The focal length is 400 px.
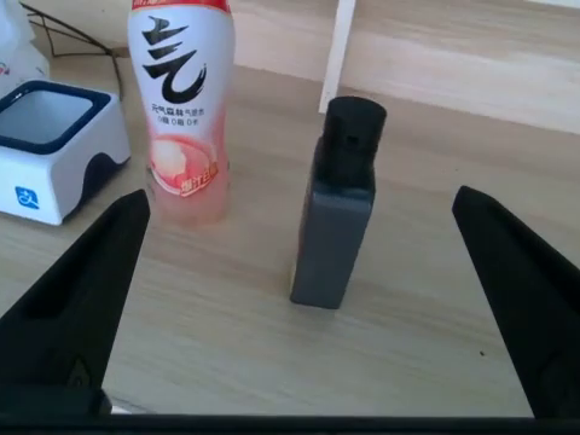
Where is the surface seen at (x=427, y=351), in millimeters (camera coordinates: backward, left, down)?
(-274, -93, 91)

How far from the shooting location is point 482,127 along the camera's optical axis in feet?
1.754

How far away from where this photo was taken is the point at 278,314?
28.1cm

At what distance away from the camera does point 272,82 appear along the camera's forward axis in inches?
22.96

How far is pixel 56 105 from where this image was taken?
0.336 metres

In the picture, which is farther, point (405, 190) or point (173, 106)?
point (405, 190)

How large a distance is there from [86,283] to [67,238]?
266 mm

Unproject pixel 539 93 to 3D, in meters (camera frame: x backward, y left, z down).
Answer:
(-0.524, -0.319, -0.159)

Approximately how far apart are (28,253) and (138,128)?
199 millimetres

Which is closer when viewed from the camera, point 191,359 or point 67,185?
point 191,359

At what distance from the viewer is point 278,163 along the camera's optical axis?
423 mm

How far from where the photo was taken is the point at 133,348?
9.88 inches

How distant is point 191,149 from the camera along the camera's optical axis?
0.918ft

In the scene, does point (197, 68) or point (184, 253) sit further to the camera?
point (184, 253)

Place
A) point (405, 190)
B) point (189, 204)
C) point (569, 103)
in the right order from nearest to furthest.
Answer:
point (189, 204), point (405, 190), point (569, 103)

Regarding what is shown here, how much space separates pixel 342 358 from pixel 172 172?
175 millimetres

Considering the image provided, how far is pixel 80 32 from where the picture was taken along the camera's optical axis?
25.53 inches

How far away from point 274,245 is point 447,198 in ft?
0.628

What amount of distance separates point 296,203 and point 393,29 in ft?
0.984

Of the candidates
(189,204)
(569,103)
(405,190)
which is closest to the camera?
(189,204)

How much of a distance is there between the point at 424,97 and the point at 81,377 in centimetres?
57.8

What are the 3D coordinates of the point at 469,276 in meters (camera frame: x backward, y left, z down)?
(-0.332, -0.146, 0.048)

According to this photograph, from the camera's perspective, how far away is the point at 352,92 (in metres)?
0.578
